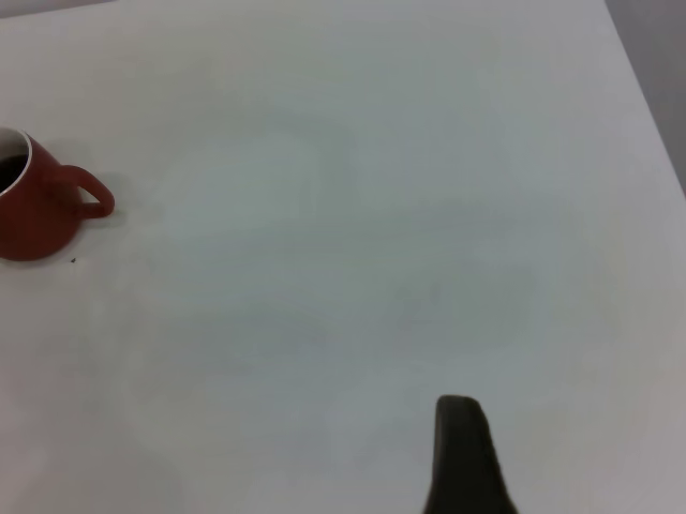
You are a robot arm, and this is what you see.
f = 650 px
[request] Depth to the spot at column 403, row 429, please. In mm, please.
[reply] 464
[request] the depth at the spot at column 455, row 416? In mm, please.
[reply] 115
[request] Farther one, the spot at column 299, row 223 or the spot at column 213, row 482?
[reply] spot at column 299, row 223
